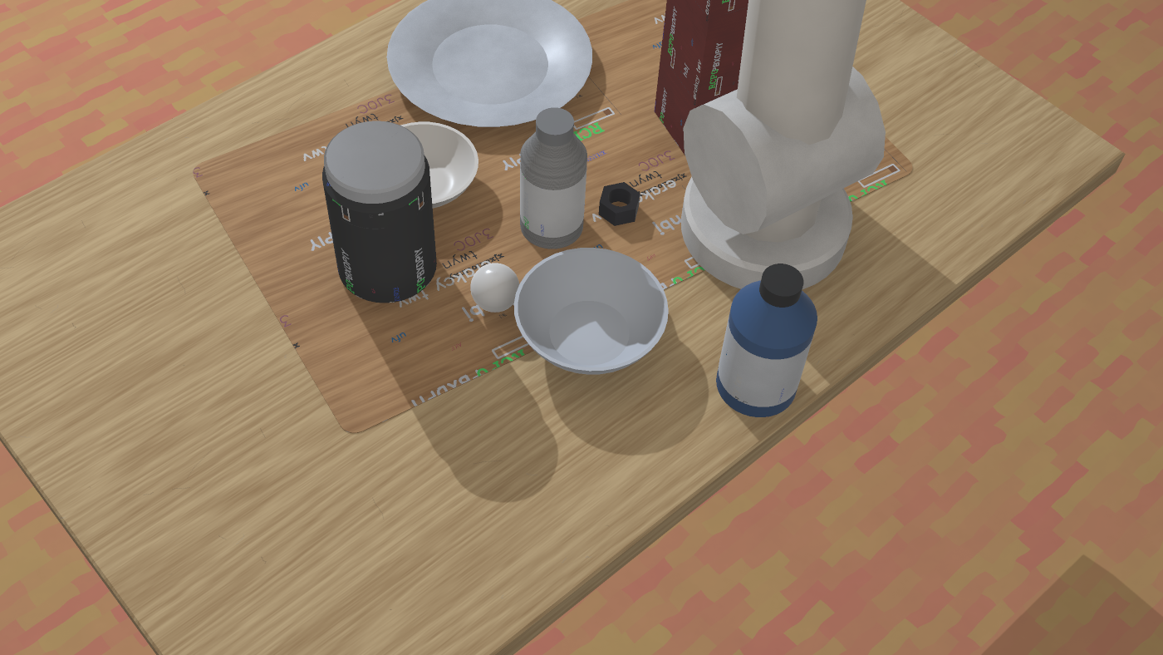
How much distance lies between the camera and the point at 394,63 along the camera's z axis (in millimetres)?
1247

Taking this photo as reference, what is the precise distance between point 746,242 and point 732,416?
0.15 meters

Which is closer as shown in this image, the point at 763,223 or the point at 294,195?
the point at 763,223

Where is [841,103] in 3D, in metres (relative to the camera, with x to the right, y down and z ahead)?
(0.196, -0.169, 1.017)

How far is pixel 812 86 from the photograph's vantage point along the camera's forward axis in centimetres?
97.8

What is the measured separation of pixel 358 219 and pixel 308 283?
0.12 metres

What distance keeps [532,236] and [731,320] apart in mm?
220

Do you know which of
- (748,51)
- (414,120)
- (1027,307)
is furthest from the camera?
(1027,307)

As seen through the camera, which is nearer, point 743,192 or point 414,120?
point 743,192

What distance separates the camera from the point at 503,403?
1.05 metres

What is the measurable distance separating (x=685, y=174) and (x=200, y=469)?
19.19 inches

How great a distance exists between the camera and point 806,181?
40.68 inches

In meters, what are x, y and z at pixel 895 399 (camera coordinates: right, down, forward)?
(0.443, 0.101, 1.899)

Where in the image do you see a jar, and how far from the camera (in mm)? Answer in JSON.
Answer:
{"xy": [380, 211], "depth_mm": 1007}

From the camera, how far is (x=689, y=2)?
1099 mm

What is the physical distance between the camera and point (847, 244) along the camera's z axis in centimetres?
116.0

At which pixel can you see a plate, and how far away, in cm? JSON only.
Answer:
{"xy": [489, 59], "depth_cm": 127.2}

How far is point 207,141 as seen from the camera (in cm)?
120.2

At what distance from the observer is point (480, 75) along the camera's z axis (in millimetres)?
1259
